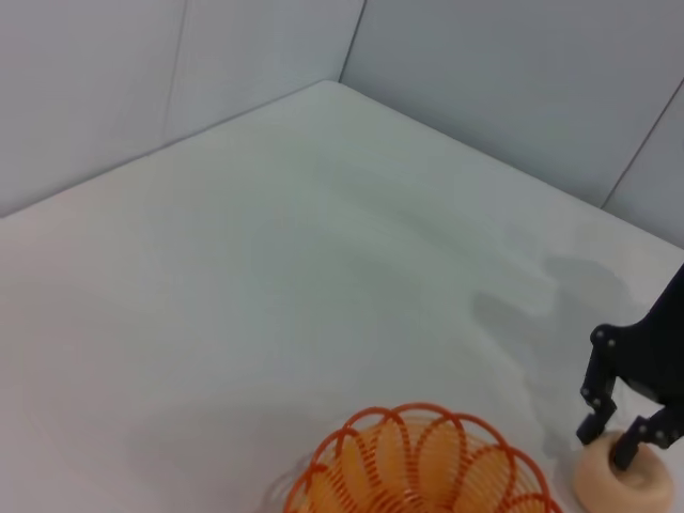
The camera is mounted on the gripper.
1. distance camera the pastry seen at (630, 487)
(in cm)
38.7 cm
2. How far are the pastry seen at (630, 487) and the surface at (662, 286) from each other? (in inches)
14.7 in
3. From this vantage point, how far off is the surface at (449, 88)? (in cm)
84.3 cm
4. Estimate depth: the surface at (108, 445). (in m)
0.339 m
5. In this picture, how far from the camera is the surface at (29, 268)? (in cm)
41.9 cm
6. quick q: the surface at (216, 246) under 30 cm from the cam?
no
